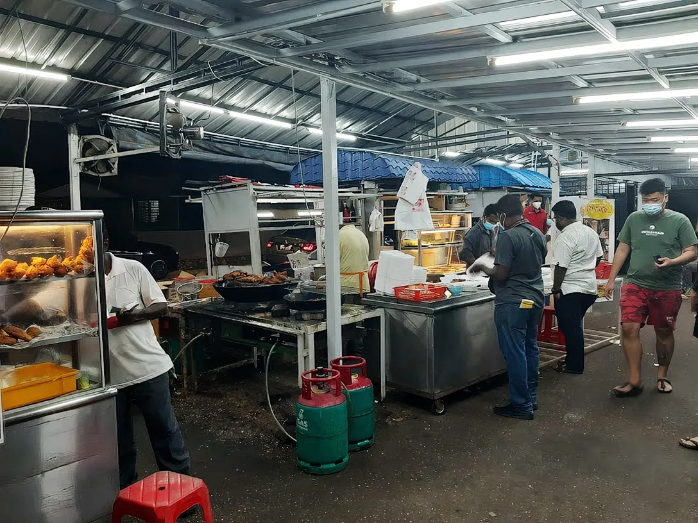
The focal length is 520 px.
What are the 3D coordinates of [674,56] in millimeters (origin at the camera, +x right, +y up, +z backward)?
(2273, 1435, -3631)

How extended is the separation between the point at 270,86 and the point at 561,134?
5114mm

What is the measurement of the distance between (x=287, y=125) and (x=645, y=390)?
784 centimetres

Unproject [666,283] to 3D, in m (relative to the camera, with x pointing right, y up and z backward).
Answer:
(2.78, -0.19, -4.56)

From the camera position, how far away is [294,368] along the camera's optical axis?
20.2 feet

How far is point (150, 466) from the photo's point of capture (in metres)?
3.70

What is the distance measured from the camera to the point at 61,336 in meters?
2.77

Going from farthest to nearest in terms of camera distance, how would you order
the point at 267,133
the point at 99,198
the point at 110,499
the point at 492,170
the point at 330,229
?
1. the point at 492,170
2. the point at 267,133
3. the point at 99,198
4. the point at 330,229
5. the point at 110,499

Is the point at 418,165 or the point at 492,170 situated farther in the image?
the point at 492,170

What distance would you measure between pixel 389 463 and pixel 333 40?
9.46 feet

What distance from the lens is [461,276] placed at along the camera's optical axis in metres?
6.14

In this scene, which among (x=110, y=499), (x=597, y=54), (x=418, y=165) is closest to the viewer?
(x=110, y=499)

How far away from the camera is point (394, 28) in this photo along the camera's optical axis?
312 cm

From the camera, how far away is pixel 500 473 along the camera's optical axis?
11.4ft

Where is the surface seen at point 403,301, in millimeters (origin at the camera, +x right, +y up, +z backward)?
(493, -365, -4734)

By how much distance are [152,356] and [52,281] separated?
0.69 meters

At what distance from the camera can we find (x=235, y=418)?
4.58 metres

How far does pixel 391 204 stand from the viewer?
429 inches

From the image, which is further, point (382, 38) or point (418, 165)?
point (418, 165)

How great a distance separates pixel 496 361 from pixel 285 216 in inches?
176

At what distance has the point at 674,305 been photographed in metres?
4.58

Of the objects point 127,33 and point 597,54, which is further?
point 127,33

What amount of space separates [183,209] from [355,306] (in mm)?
5783
